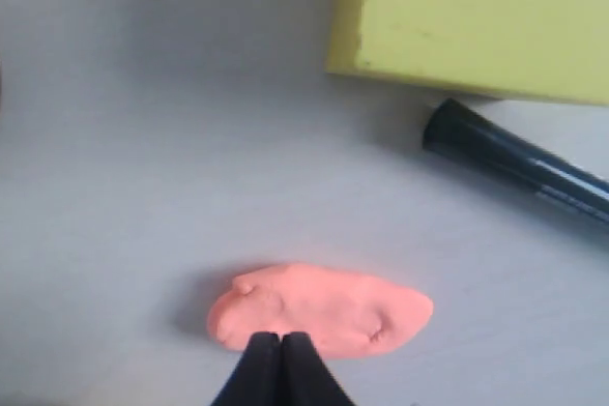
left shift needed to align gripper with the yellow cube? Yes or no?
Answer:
no
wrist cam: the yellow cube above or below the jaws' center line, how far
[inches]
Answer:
up by 2.8 in
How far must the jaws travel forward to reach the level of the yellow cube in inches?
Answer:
0.4 in
